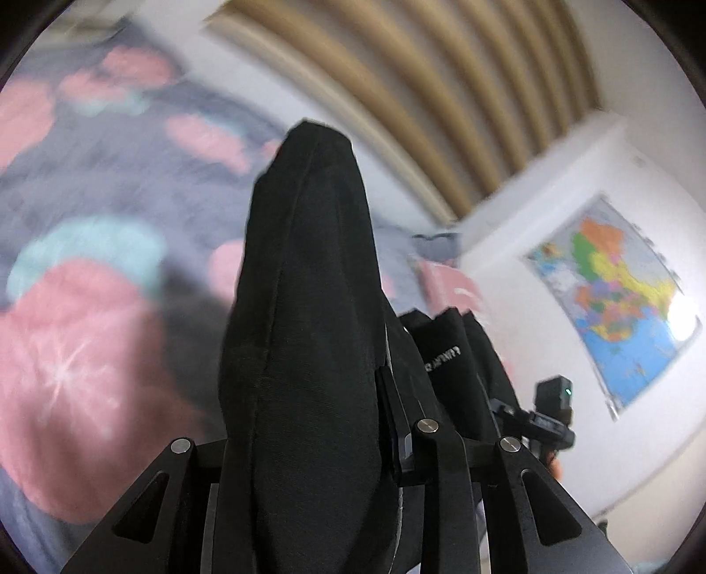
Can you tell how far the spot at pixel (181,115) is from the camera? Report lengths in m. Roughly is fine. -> Roughly 0.43 m
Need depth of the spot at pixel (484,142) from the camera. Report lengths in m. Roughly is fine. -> Roughly 0.92 m
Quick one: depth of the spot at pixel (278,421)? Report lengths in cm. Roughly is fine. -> Roughly 7 cm
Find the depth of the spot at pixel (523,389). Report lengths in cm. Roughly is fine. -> Roughly 94 cm
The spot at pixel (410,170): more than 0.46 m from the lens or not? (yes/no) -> Yes
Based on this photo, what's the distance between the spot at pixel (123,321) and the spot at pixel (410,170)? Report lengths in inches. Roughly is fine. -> Roughly 42 in
